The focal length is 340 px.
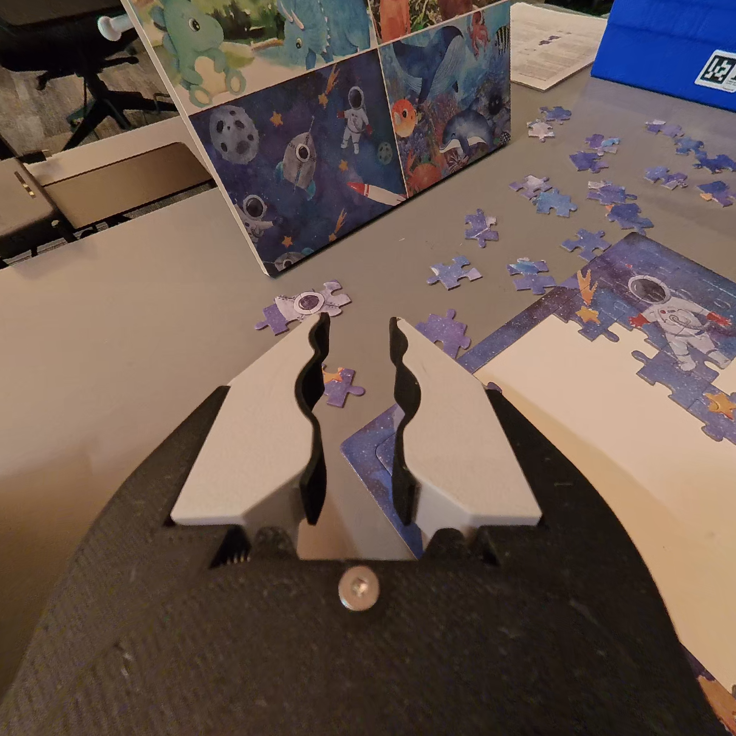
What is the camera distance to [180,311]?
256mm

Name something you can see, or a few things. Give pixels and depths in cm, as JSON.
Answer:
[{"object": "half-built puzzle board", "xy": [584, 446], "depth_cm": 19.7}]

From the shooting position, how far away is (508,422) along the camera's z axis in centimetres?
8.5

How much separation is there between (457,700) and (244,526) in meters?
0.041

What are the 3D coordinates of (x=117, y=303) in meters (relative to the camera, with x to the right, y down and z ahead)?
(-0.194, -0.051, 0.263)

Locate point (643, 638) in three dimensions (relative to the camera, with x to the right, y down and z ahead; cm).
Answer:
(3.9, 3.8, 5.1)

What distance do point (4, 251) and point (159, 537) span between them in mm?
374

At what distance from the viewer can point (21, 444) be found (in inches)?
8.17

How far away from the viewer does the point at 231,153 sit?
21.6 centimetres

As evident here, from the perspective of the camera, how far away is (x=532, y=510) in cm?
6.6

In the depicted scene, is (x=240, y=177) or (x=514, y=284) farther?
(x=514, y=284)

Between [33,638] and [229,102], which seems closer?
[33,638]

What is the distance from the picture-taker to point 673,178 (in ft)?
1.045

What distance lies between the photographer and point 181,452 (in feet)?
0.250

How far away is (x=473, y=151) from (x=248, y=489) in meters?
0.381

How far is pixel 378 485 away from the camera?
19.0cm

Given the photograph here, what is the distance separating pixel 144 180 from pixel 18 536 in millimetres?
331

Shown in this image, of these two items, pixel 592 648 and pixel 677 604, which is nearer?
pixel 592 648
